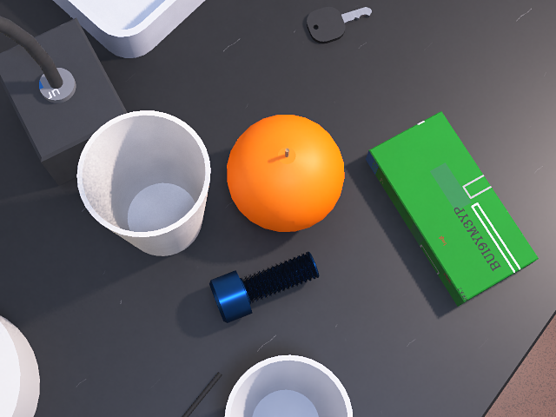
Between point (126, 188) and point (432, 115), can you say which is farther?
point (432, 115)

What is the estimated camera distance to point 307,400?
57.2cm

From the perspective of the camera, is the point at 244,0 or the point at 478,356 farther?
the point at 244,0

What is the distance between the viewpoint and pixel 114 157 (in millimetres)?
549

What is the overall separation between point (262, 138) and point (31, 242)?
0.18 meters

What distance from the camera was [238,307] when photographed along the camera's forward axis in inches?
22.23

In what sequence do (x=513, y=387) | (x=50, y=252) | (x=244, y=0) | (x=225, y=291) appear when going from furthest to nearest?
(x=513, y=387) > (x=244, y=0) > (x=50, y=252) > (x=225, y=291)

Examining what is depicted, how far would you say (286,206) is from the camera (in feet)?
1.80

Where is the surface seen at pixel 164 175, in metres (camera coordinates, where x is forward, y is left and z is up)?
(0.600, 0.079, 0.023)

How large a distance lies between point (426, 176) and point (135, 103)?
0.713ft

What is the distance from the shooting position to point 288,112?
632mm

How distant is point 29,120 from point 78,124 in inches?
1.27

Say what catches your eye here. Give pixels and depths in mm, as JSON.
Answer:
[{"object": "bolt", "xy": [261, 284], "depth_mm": 573}, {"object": "box", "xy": [450, 208], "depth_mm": 591}]

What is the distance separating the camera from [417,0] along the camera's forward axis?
2.161 feet

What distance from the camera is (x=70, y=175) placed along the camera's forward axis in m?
0.61

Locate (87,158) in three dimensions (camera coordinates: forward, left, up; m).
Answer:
(0.516, 0.114, 0.030)

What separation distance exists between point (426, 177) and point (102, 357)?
0.831ft

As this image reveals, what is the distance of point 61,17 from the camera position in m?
0.65
